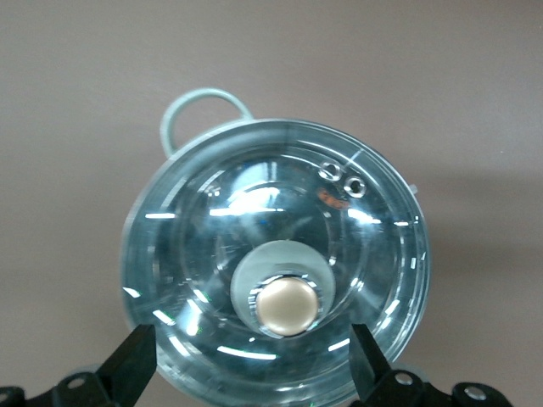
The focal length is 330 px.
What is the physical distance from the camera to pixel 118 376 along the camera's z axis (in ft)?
0.378

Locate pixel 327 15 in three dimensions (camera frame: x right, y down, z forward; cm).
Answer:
(5.9, -21.1, 35.9)

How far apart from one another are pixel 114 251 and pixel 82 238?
0.038 meters

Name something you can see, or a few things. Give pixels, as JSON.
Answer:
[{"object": "glass lid", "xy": [276, 264]}]

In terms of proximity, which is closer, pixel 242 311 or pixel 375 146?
pixel 242 311

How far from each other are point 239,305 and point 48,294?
29.5 centimetres

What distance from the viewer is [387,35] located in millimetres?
366

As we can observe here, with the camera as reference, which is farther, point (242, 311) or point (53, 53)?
point (53, 53)

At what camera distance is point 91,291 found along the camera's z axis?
0.382 metres

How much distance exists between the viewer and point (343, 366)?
25.1cm

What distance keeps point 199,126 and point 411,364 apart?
394mm

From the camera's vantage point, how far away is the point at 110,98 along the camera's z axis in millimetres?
356

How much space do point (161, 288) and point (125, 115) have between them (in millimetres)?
207

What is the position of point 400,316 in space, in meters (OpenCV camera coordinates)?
(0.099, 0.086, 0.258)

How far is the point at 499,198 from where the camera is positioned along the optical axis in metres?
0.398

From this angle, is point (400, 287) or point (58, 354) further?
point (58, 354)

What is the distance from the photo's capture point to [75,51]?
348 mm

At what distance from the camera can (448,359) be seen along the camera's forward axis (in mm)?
422
